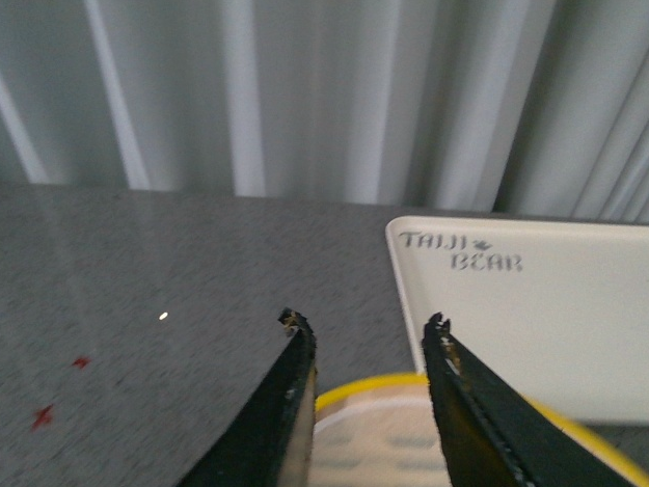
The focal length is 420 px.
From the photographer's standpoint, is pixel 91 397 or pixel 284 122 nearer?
pixel 91 397

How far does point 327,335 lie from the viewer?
1.169 feet

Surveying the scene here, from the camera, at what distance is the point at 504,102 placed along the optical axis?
47.9 cm

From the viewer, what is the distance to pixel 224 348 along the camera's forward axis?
0.341m

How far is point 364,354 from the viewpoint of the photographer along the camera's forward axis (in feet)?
1.113

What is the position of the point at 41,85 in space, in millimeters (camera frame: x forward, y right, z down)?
(496, -340, -189)

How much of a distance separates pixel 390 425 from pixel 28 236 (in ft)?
1.486

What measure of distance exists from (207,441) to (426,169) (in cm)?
41.9

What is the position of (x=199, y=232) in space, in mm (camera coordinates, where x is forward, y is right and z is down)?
(503, -151, -14)

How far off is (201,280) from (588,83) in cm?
47.1

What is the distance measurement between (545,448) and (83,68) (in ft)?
1.854

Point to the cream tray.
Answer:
[545, 326]

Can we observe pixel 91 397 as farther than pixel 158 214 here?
No

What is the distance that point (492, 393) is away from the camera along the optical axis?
72mm

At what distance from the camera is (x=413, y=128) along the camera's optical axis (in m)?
0.512

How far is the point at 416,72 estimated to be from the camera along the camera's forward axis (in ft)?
1.549

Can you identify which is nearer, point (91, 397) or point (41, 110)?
point (91, 397)

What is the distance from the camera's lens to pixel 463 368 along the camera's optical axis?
0.258 ft
